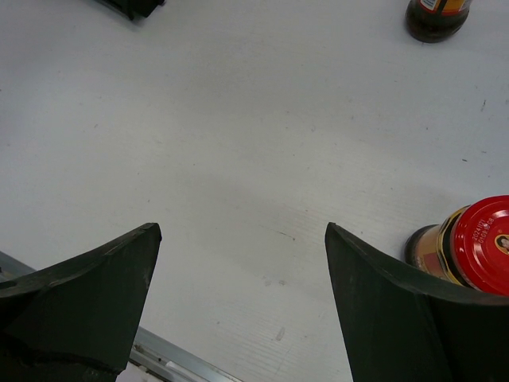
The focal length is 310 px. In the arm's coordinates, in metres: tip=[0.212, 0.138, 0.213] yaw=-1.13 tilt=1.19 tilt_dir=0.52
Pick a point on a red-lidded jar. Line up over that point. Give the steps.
Red-lidded jar: at (464, 251)
Going straight down, the gripper lands at: (284, 264)
Offset right in the picture ≈ 0.124 m
Offset up in the picture ≈ -0.004 m
Picture right, in the arm's axes = (cos(yaw), sin(yaw)) = (cos(-1.13), sin(-1.13)) = (0.427, -0.904)
Picture up, in the arm's axes = (-sin(yaw), cos(yaw)) = (0.904, 0.427)
Move = offset right × picture right + offset up × picture up = 0.124 × (0.427, -0.904) + (-0.004) × (0.904, 0.427) = (0.049, -0.114) m
New position = tip + move = (0.212, 0.138) + (0.049, -0.114) = (0.261, 0.024) m
Length of the move = √(0.049² + (-0.114)²) = 0.124 m
Already lined up (within 0.02 m)? 0.124 ≥ 0.02, so no
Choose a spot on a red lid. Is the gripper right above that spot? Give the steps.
Red lid: at (479, 238)
Going straight down, the gripper lands at: (284, 264)
Offset right in the picture ≈ 0.133 m
Offset up in the picture ≈ 0.003 m
Picture right, in the arm's axes = (cos(yaw), sin(yaw)) = (cos(-1.13), sin(-1.13)) = (0.427, -0.904)
Picture up, in the arm's axes = (-sin(yaw), cos(yaw)) = (0.904, 0.427)
Move = offset right × picture right + offset up × picture up = 0.133 × (0.427, -0.904) + 0.003 × (0.904, 0.427) = (0.060, -0.119) m
New position = tip + move = (0.212, 0.138) + (0.060, -0.119) = (0.272, 0.019) m
Length of the move = √(0.060² + (-0.119)²) = 0.133 m
Lined up (within 0.02 m)? 0.133 ≥ 0.02, so no
